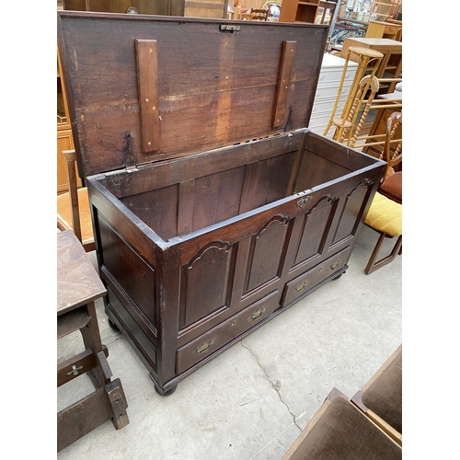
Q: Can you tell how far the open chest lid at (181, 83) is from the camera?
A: The camera is separated from the open chest lid at (181, 83) by 2.28 m.
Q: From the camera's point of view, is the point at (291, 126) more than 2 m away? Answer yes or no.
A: Yes
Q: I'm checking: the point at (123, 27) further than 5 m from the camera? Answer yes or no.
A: No
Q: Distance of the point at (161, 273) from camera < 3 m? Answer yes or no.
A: Yes
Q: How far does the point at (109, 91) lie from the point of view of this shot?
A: The range from the camera to the point at (109, 91) is 2.08 m.
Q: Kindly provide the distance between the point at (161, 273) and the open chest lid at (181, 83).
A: From the point at (161, 273) to the open chest lid at (181, 83) it is 0.99 m.
